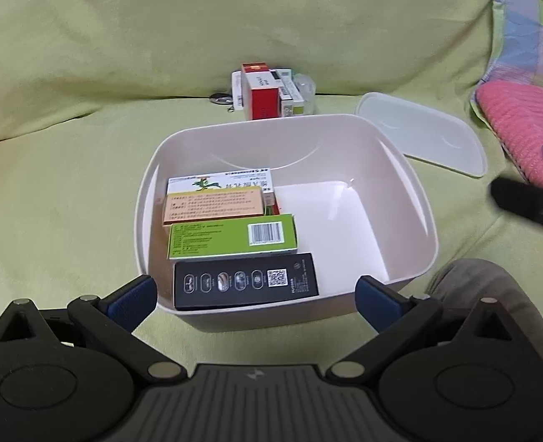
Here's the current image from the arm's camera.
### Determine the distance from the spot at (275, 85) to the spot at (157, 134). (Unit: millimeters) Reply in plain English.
The segment joining the spot at (275, 85) and the spot at (157, 134) has a length of 260 millimeters.

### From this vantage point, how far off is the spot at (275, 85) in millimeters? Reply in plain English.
The camera is separated from the spot at (275, 85) by 459 millimeters.

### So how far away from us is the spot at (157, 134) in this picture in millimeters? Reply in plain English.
The distance between the lens and the spot at (157, 134) is 569 millimeters.

